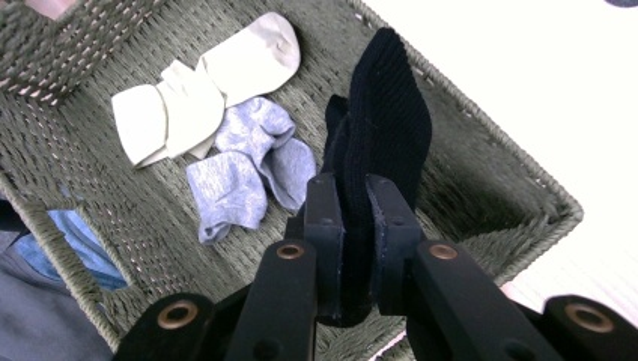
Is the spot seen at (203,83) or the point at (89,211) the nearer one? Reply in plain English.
Of the point at (89,211) and the spot seen at (203,83), the one nearer the lens is the point at (89,211).
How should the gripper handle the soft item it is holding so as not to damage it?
Grip gently, without stretching or snagging it
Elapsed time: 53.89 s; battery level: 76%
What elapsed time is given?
53.89 s
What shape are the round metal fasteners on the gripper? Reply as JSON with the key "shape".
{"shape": "circular"}
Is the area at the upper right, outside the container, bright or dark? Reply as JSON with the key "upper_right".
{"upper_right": "bright"}
